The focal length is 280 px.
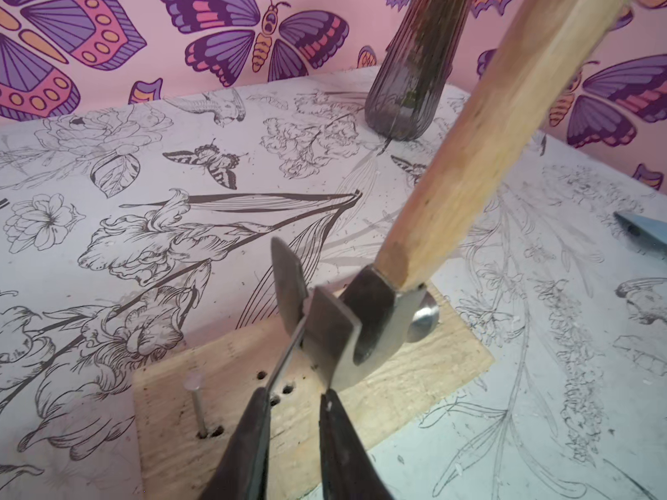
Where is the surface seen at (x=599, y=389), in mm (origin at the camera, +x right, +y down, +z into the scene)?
(207, 103, 255)

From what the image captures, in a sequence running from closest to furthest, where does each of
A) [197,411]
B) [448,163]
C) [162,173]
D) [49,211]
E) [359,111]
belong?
[448,163] → [197,411] → [49,211] → [162,173] → [359,111]

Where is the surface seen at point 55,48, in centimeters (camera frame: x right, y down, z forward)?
(-32.4, -22.0, 28.2)

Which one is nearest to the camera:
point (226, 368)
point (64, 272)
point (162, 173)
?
point (226, 368)

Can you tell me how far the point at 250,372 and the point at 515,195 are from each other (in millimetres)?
417

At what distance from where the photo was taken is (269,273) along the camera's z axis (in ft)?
0.781

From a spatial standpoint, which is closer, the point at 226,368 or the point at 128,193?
the point at 226,368

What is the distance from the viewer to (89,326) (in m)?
0.173

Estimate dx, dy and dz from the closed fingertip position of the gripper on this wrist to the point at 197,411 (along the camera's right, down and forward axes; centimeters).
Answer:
(-5.0, 2.2, 2.9)

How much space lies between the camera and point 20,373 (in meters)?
0.147

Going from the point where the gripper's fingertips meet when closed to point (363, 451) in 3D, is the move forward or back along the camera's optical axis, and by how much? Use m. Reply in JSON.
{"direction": "back", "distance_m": 0.025}

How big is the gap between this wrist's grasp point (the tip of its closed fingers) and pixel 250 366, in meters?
0.066

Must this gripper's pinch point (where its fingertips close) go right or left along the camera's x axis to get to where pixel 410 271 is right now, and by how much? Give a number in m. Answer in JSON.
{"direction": "right", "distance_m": 0.041}

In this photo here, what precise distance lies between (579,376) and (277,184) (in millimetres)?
313

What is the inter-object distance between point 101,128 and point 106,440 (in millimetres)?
321

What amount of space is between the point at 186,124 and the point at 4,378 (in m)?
0.301

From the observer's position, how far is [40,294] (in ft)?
0.576

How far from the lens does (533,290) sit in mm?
308

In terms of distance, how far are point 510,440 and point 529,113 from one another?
20.3 cm

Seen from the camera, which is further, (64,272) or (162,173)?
(162,173)

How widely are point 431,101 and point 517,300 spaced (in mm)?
271

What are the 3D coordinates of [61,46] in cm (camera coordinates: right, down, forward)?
(-31.9, -22.4, 28.4)

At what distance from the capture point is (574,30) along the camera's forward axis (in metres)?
0.091

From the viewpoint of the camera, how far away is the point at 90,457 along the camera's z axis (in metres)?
0.137

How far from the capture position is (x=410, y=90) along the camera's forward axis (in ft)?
1.319

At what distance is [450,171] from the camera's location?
103 millimetres

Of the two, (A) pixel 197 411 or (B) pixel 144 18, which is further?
(B) pixel 144 18
